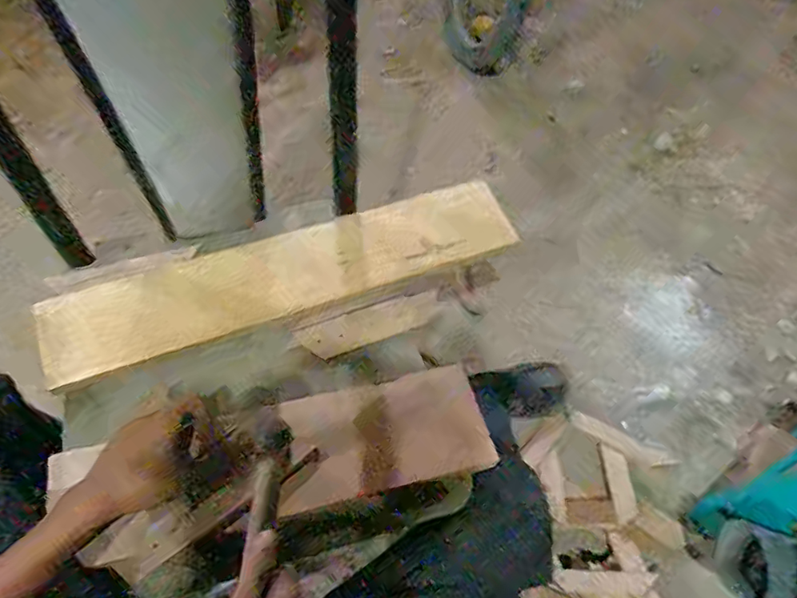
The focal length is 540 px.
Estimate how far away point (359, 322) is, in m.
0.620
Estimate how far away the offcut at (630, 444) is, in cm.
97.7
